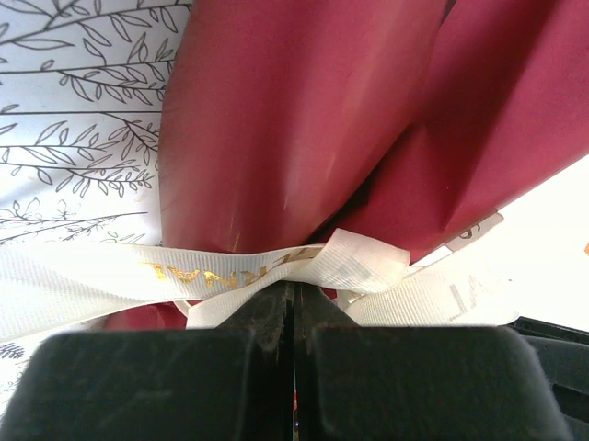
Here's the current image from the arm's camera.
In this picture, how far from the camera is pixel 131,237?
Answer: 14.0 centimetres
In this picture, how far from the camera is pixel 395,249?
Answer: 13.4 centimetres
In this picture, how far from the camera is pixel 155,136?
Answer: 10.2 centimetres
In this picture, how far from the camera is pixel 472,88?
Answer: 12.5 centimetres
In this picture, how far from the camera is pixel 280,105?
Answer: 8.2 centimetres
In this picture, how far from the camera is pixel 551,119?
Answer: 12.2 centimetres
